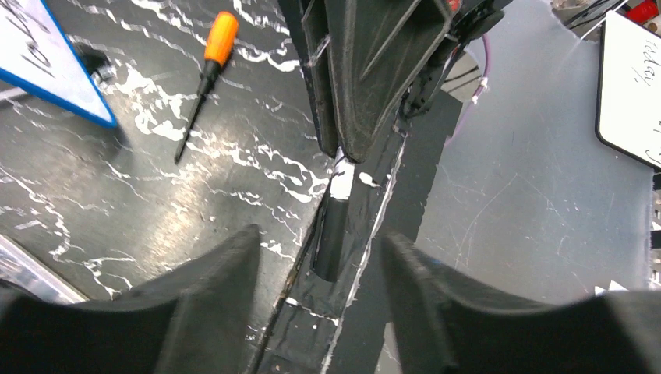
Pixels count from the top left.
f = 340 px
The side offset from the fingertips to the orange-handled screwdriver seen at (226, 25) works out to 110 mm to the left.
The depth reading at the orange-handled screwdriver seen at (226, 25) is 382 mm.
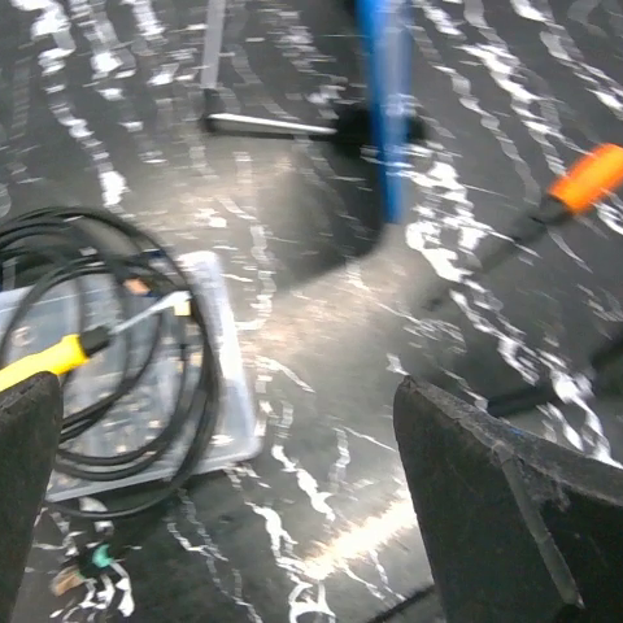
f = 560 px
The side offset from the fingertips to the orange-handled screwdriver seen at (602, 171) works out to 265 mm to the right.
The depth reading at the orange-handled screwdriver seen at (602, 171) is 397 mm.
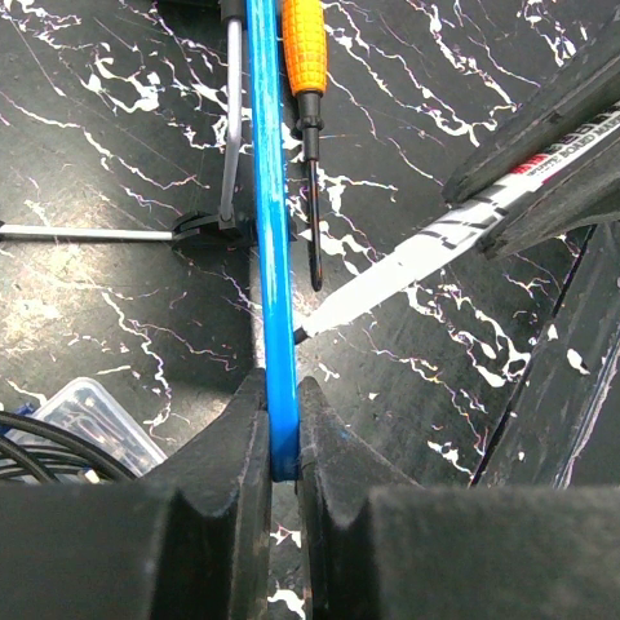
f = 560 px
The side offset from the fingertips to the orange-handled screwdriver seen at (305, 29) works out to 9 mm to the right.
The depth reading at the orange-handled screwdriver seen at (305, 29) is 336 mm.
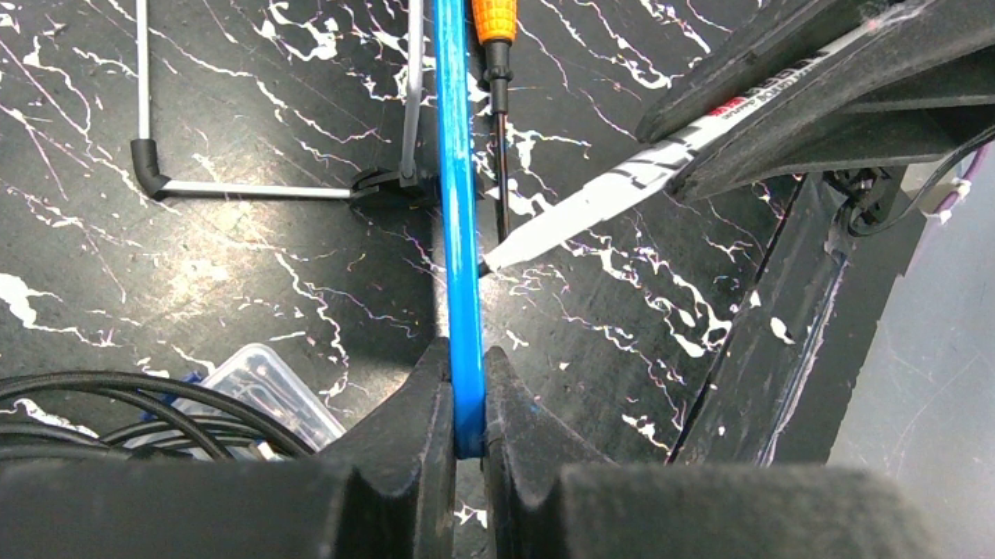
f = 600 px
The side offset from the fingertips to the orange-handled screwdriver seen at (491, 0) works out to 10 mm to the right.
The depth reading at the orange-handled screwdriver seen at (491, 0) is 341 mm.
